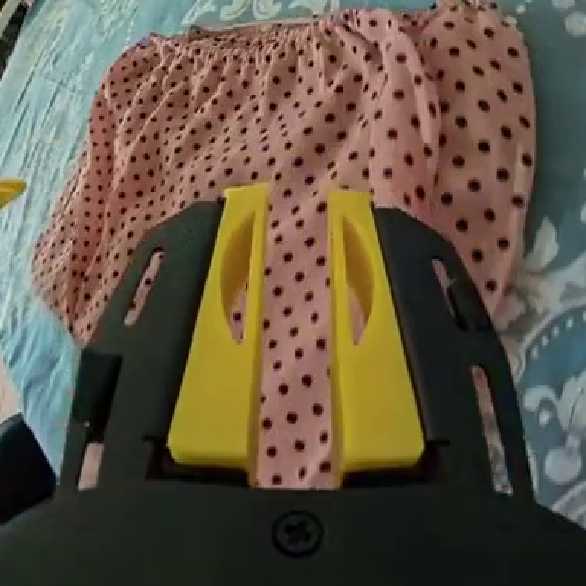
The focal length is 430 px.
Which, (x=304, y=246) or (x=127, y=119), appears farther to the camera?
(x=127, y=119)

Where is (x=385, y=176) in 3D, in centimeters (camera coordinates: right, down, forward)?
(5.8, -7.2, 25.8)

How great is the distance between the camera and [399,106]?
10.04 inches

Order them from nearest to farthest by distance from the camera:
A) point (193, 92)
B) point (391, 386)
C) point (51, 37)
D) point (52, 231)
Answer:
point (391, 386) → point (193, 92) → point (52, 231) → point (51, 37)

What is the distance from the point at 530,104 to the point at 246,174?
234mm

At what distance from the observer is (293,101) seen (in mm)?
350

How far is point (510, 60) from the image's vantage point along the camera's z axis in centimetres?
23.0

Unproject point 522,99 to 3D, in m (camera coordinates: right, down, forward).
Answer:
(0.147, -0.117, 0.228)

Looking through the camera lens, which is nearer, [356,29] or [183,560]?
[183,560]

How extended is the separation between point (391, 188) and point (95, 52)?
71.4 centimetres

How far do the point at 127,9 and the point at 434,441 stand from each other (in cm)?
84.6

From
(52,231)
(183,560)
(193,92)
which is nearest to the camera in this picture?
(183,560)

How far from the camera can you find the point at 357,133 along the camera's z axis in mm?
291

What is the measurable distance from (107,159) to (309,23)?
1.043ft

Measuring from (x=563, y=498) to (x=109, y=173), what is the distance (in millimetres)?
569

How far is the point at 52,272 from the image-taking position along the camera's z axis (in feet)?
1.719

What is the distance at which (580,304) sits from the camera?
0.217 metres

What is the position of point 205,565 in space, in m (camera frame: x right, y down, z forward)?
(-0.011, 0.035, 0.049)

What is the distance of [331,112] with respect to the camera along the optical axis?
31.5cm

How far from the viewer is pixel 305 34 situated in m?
0.357

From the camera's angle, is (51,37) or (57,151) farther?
(51,37)

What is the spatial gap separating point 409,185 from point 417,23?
139 mm

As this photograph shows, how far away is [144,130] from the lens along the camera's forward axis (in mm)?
447
